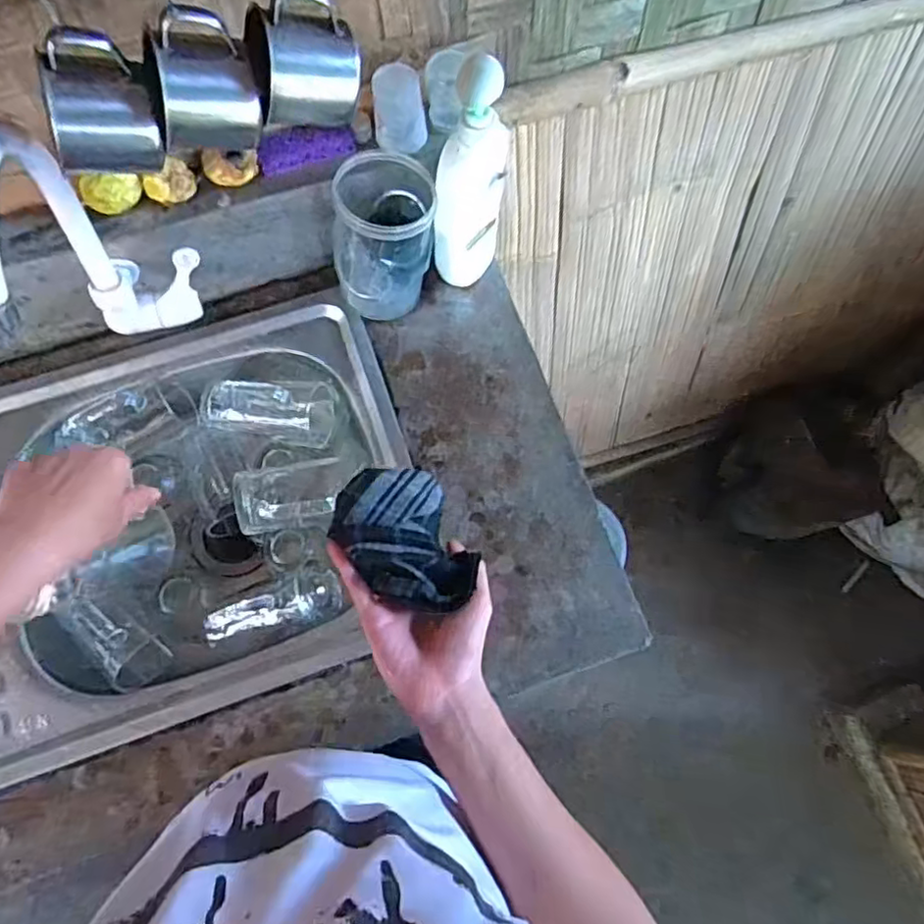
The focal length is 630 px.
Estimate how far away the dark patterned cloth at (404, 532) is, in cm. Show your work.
Opposite edges: (343, 553), (479, 553)
Actual span ≈ 11.0 cm
Apparent span = 479 - 343 = 136 px
Depth = focal length * actual span / apparent span = 630 * 11.0 / 136 = 51.0 cm
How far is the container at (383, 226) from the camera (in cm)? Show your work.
Opposite edges: (380, 150), (380, 321)
Actual span ≈ 17.6 cm
Apparent span = 321 - 150 = 171 px
Depth = focal length * actual span / apparent span = 630 * 17.6 / 171 = 64.8 cm
